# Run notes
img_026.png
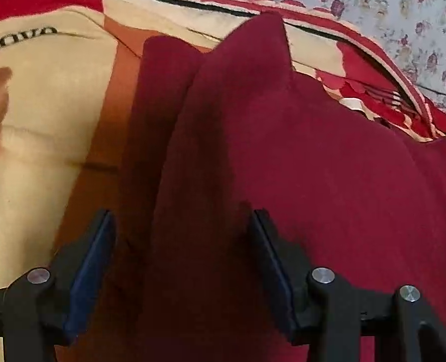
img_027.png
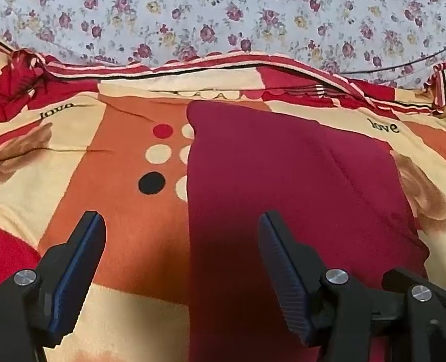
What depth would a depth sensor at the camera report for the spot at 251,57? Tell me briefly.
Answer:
It's 481 mm away.
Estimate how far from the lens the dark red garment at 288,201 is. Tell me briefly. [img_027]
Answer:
224 mm from the camera.
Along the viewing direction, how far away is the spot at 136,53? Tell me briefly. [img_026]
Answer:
Roughly 212 mm from the viewpoint.
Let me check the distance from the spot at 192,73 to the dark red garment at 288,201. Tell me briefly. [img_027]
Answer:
They're about 330 mm apart.
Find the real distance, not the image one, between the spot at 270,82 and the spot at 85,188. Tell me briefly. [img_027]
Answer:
About 339 mm apart.
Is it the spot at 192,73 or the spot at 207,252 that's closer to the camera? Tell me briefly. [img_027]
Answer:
The spot at 207,252 sits closer.
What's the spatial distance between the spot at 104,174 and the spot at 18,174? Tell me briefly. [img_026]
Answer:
Looks like 46 mm.
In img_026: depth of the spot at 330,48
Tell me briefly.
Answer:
316 mm, roughly.
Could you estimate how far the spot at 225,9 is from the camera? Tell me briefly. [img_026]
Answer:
I'd estimate 270 mm.
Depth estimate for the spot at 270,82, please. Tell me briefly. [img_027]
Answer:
The spot at 270,82 sits about 486 mm away.
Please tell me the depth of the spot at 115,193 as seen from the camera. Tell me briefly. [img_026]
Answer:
It's roughly 153 mm from the lens.
